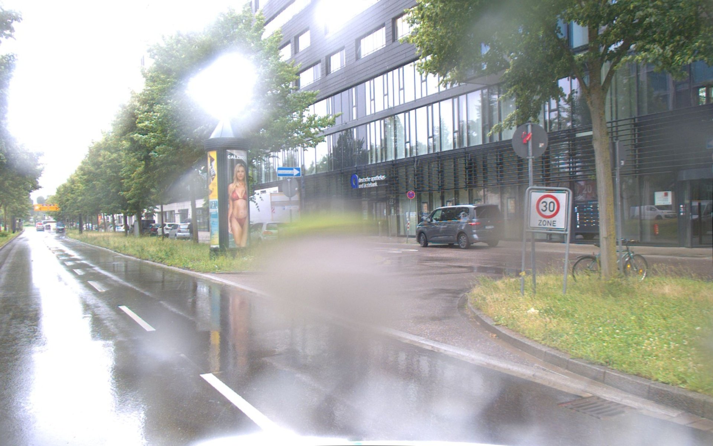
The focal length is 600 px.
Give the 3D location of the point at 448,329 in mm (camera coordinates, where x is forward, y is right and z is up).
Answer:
(8363, 1196, -1455)

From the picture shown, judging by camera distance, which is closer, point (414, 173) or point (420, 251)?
point (420, 251)

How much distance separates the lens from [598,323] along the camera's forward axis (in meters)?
6.81

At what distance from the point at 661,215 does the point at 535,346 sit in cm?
2066

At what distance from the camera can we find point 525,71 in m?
11.4

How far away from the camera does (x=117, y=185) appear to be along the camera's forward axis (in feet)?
167

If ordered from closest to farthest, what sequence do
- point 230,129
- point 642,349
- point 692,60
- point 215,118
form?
1. point 642,349
2. point 692,60
3. point 230,129
4. point 215,118

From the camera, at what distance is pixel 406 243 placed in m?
32.8

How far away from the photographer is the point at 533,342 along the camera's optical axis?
692 centimetres

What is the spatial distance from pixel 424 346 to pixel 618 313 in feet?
8.10

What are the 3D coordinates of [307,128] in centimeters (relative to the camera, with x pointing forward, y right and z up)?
(2659, -242, 383)

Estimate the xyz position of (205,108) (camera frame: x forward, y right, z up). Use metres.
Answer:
(24.45, -6.41, 4.29)

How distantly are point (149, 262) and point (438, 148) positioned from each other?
18812mm

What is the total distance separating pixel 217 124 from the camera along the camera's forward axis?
25.7 m

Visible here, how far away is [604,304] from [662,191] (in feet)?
56.3

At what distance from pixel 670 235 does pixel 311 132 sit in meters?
15.9

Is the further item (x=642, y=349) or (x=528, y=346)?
(x=528, y=346)

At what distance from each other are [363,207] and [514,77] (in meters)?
40.3

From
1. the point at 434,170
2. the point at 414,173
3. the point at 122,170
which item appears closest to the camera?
the point at 414,173

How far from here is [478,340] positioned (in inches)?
300

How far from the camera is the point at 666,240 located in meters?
24.9

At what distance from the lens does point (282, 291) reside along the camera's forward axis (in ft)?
43.5

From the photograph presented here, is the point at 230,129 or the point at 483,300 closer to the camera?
the point at 483,300
